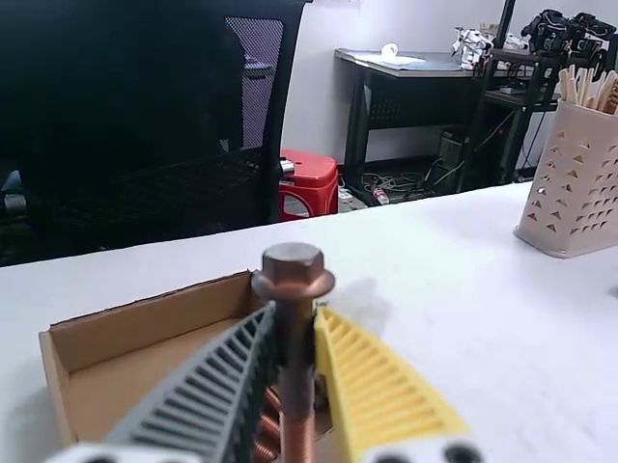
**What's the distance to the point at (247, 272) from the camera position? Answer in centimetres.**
The depth of the point at (247, 272) is 34.8 centimetres.

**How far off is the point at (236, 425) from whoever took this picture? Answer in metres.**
The camera sees the point at (236, 425) at a depth of 0.086 metres.

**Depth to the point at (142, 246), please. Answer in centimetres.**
Looking through the camera, the point at (142, 246) is about 46.0 centimetres away.

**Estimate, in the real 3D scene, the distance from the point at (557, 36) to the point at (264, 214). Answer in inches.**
The vector from the point at (557, 36) to the point at (264, 214) has a length of 52.0 inches.

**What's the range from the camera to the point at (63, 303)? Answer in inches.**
The point at (63, 303) appears at a camera distance of 14.9 inches.

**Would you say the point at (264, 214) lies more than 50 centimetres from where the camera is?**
Yes.

